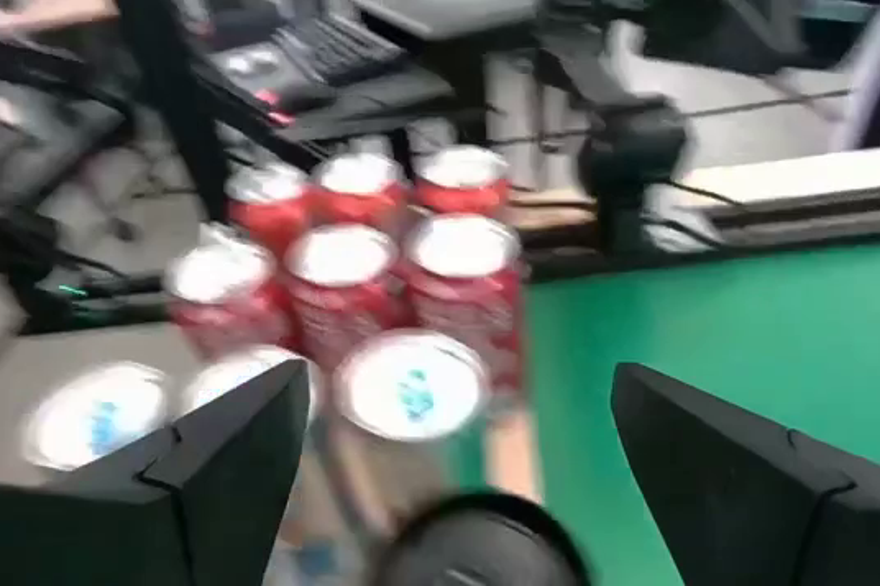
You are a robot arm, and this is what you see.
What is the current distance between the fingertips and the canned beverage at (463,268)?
0.16 meters
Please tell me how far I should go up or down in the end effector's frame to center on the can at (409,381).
0.05 meters down
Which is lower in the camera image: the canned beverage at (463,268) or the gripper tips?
the gripper tips
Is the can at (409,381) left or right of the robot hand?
left
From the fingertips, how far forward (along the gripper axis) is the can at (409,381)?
0.08 meters
